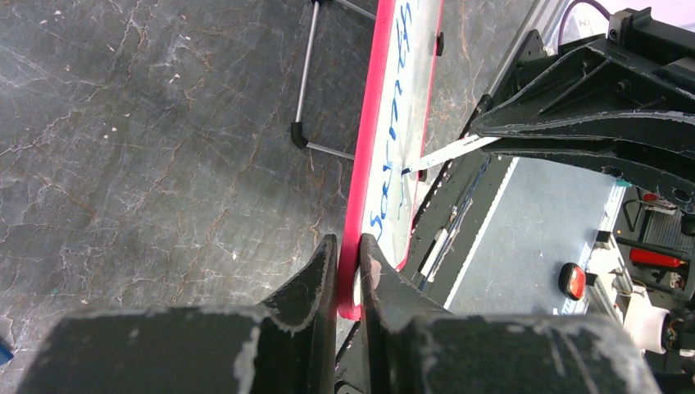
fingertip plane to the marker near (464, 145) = 3.7 inches.
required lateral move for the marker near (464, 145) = Right.
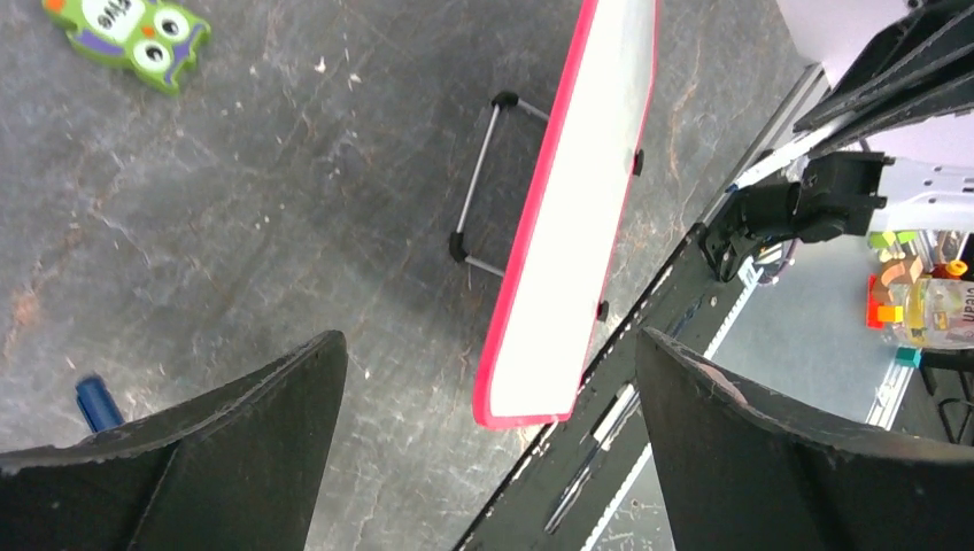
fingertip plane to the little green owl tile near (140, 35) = 8.3 inches.
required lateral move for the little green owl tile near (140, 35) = Left.
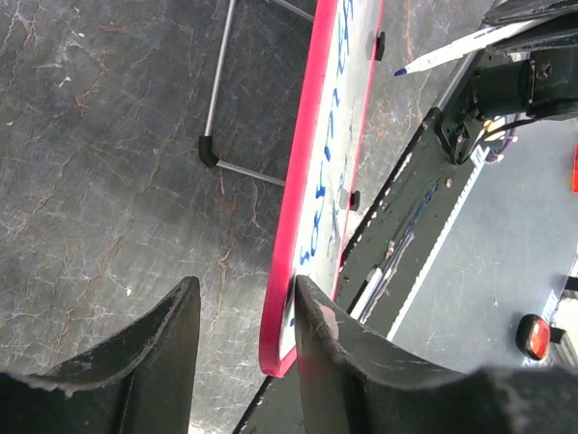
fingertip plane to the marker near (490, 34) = 5.8 inches.
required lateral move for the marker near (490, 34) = Right.
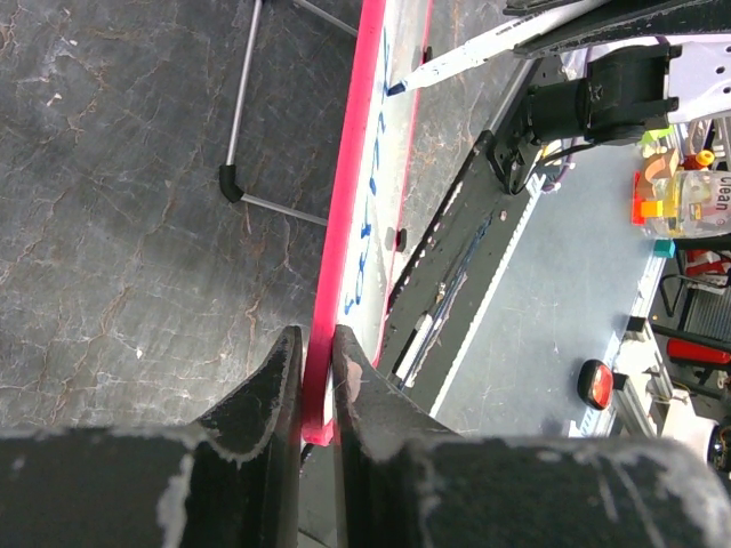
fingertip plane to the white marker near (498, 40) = 4.0 inches.
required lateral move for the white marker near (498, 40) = Right.
